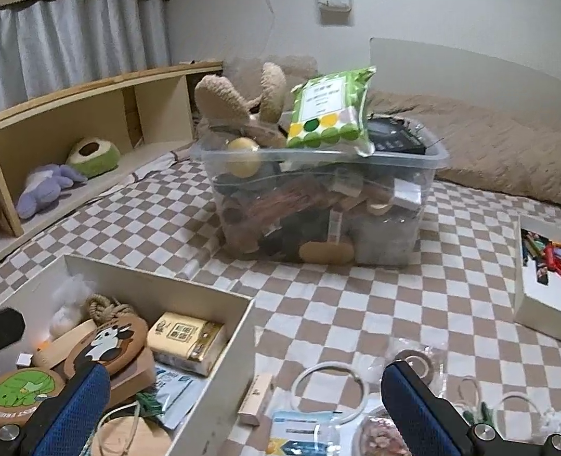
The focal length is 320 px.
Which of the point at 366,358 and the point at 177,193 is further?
the point at 177,193

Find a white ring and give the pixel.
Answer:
(330, 389)

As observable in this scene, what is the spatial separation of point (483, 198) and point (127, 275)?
32.76 inches

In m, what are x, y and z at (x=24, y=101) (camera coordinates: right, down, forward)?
(-0.785, -0.444, 0.723)

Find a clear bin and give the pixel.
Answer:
(323, 188)

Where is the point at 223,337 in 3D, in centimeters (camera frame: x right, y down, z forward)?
(-5.5, 10.8, 30.0)

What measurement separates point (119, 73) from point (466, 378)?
136.0cm

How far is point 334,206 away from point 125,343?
1.113 ft

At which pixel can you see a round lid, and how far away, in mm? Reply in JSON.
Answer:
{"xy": [388, 448], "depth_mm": 223}

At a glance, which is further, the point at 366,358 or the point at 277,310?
the point at 277,310

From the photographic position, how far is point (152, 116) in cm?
109.3

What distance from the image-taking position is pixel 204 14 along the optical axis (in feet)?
3.808

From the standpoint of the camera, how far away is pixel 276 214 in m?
0.496

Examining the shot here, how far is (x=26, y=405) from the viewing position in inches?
6.93

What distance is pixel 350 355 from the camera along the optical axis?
0.345 metres

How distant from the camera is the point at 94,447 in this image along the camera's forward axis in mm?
167

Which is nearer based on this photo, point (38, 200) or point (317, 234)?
point (317, 234)

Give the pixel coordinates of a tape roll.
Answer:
(413,360)

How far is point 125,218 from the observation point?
2.150ft

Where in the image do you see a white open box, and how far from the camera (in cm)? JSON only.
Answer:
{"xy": [160, 283], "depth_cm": 30.7}

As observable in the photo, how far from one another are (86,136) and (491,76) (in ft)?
4.646

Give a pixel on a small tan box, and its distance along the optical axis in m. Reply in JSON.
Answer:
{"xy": [257, 396], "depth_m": 0.280}

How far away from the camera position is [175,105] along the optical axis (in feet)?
3.419
